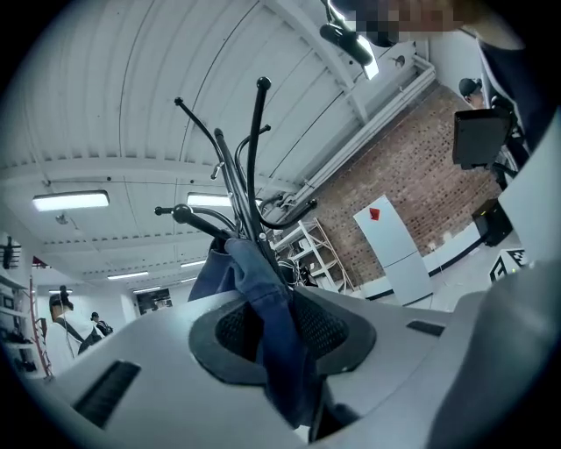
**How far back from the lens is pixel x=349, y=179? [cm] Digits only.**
234

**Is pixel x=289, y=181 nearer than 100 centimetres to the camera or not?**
No

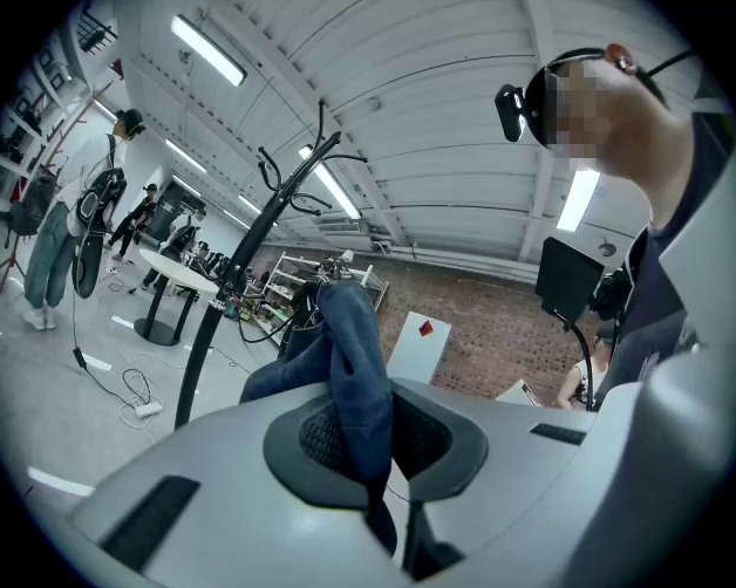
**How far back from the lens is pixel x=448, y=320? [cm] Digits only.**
247

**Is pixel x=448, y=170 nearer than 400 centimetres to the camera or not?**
Yes

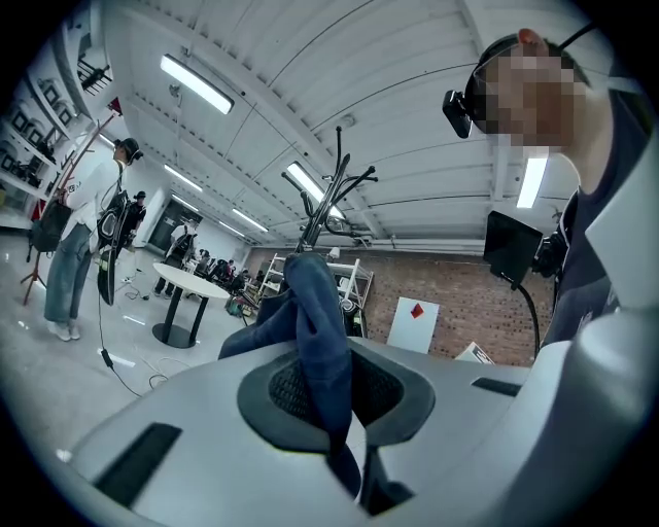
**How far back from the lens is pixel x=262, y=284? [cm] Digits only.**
441

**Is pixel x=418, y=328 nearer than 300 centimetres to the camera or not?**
Yes

